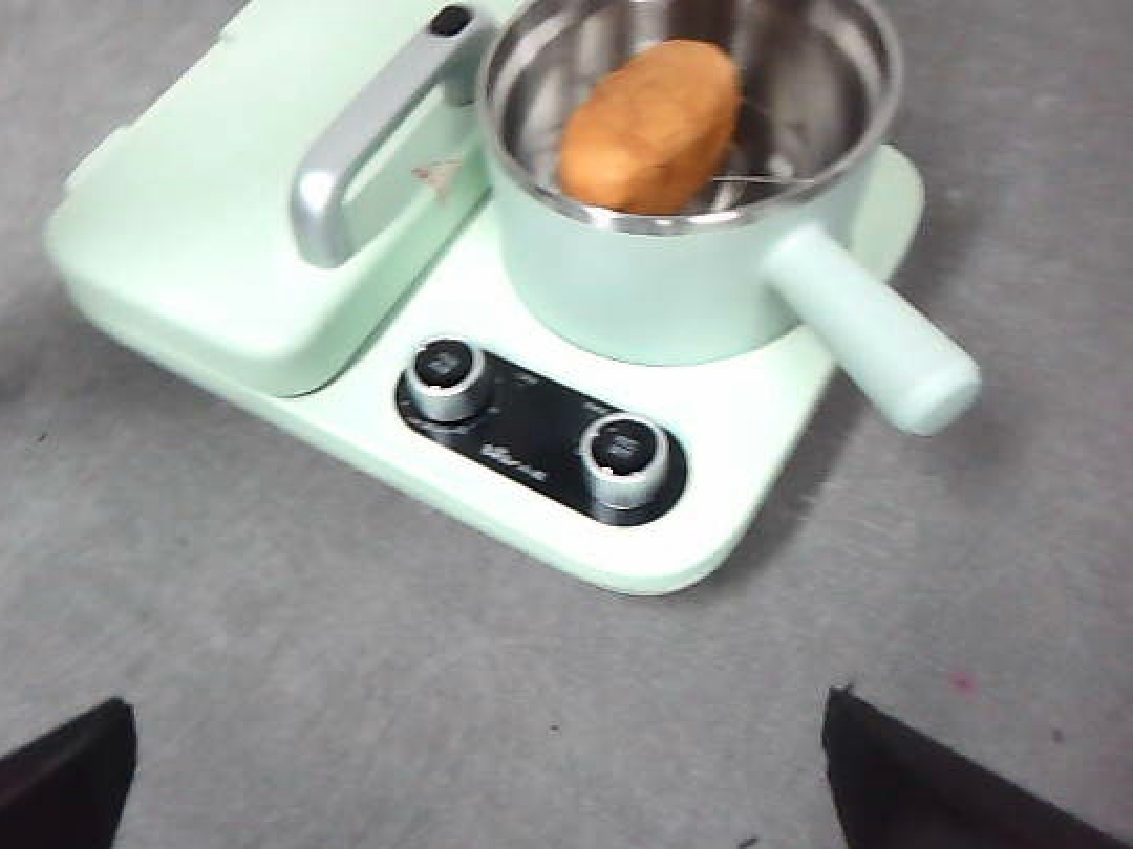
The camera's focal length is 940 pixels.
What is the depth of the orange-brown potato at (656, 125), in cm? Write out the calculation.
Real size ≈ 6.4 cm
Edge pixels: (575, 109), (731, 140)
Size in the image = √((731 − 575)² + (140 − 109)²) = 159 px
Depth = focal length × real size / size in the image = 940 × 6.4 / 159 = 37.8 cm
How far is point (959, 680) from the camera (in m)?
0.378
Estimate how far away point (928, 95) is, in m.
0.533
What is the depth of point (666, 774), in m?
0.374
